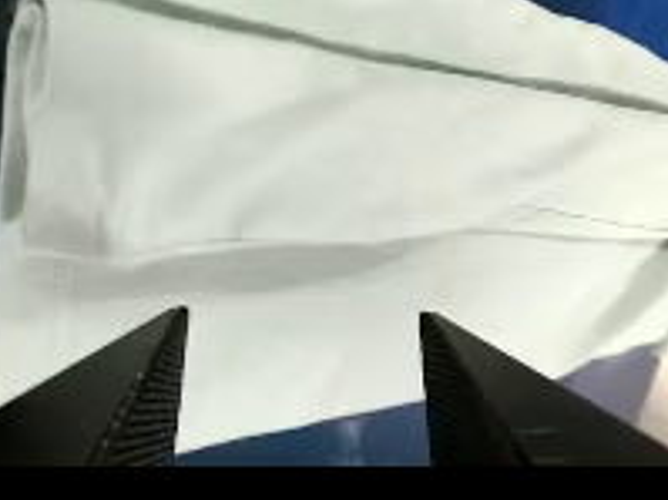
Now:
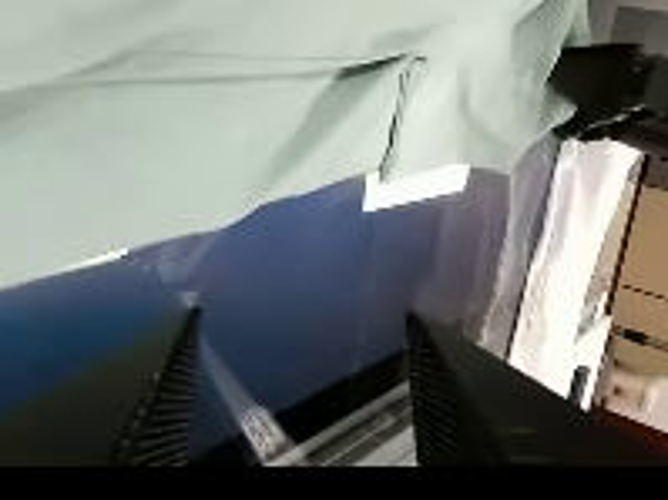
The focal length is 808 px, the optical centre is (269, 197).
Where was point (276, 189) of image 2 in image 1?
[595, 351]
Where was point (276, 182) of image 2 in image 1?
[597, 344]
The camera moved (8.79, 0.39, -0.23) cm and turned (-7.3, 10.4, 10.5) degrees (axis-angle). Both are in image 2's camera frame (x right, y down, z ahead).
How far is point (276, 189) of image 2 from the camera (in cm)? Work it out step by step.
Match in image 1: (595, 351)
Lens distortion: small
Without the rotation = (595, 351) rotated by (7.3, -10.4, -10.5) degrees = (444, 196)
Parallax in x = 444 - 276 = 168 px
Pixels from centre = 444 - 269 = 175 px
Depth = (focal length * move right - pixels from centre * move ahead) / parallax = (808 * 8.79 - 175 * (-0.23)) / 168 = (7102.32 - (-40.25)) / 168 = 7142.57 / 168 = 42.5 cm
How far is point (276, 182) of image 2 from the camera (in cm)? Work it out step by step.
Match in image 1: (597, 344)
Lens distortion: small
Without the rotation = (597, 344) rotated by (7.3, -10.4, -10.5) degrees = (445, 190)
Parallax in x = 445 - 276 = 169 px
Pixels from centre = 445 - 269 = 176 px
Depth = (focal length * move right - pixels from centre * move ahead) / parallax = (808 * 8.79 - 176 * (-0.23)) / 169 = (7102.32 - (-40.48)) / 169 = 7142.8 / 169 = 42.3 cm
